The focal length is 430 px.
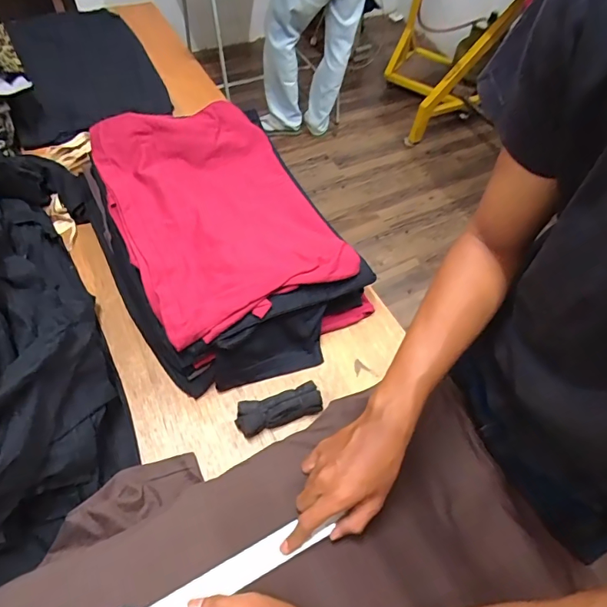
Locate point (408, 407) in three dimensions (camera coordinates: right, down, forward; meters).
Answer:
(0.112, 0.111, 0.463)

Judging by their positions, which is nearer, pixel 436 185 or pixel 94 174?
pixel 94 174

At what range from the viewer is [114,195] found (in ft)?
2.438

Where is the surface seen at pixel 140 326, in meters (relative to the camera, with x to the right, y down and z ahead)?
(-0.276, 0.038, 0.736)

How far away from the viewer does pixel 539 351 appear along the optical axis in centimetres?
42.1

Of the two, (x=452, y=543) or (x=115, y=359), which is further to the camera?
(x=115, y=359)

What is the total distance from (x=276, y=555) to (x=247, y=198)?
0.595 metres

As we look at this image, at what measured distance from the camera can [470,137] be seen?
8.163 feet

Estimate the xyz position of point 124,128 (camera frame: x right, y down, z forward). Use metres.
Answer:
(-0.327, -0.319, 0.788)

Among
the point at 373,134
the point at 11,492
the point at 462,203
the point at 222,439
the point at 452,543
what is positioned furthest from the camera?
the point at 373,134

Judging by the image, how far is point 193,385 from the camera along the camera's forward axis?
65.2 centimetres

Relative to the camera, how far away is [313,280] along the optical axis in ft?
2.159

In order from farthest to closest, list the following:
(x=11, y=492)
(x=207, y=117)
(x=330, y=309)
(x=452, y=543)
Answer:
1. (x=207, y=117)
2. (x=330, y=309)
3. (x=452, y=543)
4. (x=11, y=492)

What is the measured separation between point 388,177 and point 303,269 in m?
1.688

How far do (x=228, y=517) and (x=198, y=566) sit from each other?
0.056 metres

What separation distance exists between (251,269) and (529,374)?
410 millimetres

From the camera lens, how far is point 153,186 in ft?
2.541

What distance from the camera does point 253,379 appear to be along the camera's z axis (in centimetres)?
68.5

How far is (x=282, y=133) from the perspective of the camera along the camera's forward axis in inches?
88.82

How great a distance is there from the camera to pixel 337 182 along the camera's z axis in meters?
2.120

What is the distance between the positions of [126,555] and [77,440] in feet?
0.485

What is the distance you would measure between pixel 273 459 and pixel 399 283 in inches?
53.75
